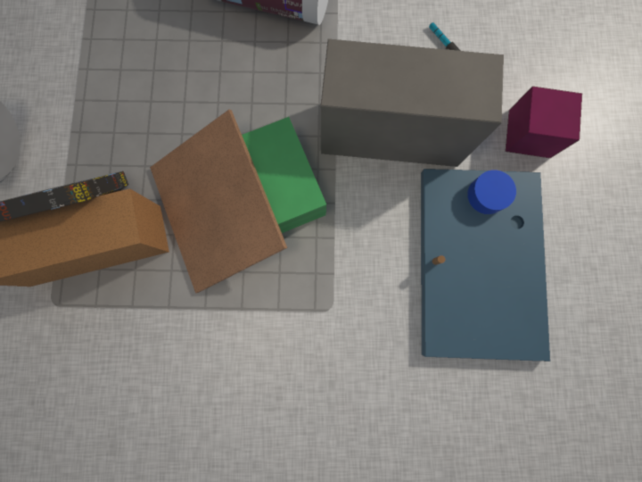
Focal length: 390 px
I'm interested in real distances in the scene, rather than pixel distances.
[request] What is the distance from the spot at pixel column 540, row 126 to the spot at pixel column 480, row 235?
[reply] 11 cm
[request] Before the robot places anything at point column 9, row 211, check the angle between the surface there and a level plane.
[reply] 25 degrees
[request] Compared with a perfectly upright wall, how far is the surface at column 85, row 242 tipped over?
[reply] 90 degrees
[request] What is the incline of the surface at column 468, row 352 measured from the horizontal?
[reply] 0 degrees
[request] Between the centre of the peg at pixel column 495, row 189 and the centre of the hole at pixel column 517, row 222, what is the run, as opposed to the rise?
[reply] 4 cm
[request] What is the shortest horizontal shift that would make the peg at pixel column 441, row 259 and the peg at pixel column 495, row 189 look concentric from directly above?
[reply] 8 cm
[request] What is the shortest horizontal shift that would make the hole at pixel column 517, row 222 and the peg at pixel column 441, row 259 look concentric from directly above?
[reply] 9 cm
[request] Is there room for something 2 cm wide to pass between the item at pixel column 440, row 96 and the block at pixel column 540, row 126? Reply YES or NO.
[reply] YES
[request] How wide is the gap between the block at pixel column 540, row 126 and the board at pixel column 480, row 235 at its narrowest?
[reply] 2 cm
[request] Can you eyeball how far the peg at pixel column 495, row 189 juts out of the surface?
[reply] 2 cm
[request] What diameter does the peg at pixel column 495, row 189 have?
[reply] 4 cm
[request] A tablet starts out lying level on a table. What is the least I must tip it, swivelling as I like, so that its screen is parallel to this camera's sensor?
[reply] 9 degrees
